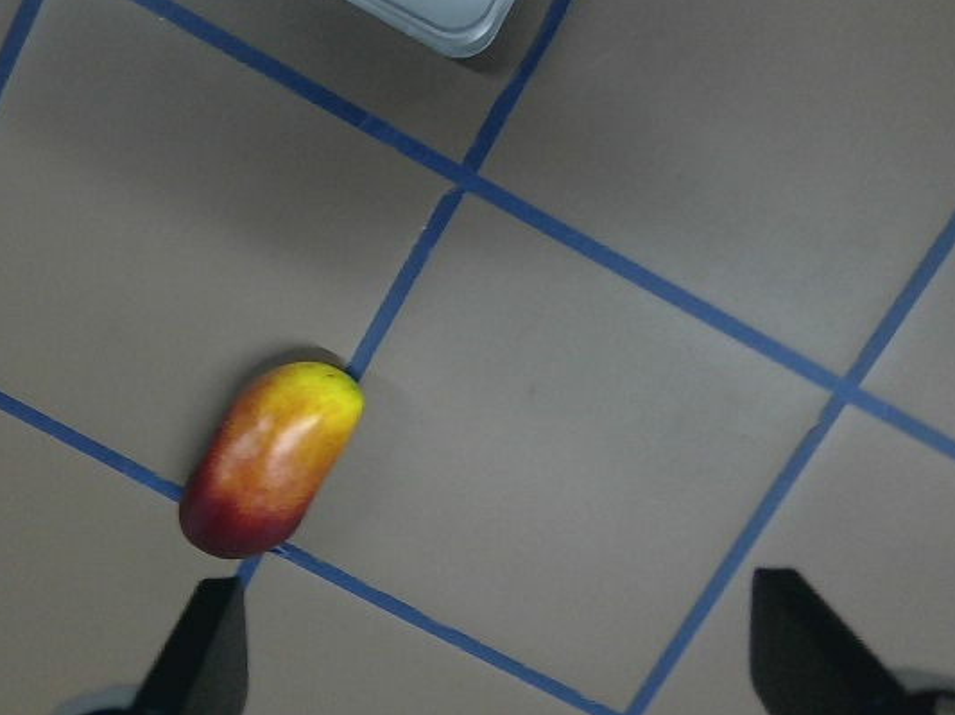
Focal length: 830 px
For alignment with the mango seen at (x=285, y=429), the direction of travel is left.
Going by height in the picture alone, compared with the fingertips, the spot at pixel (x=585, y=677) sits lower.
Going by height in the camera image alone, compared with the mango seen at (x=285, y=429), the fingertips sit lower.
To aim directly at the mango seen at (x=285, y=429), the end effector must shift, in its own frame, down.
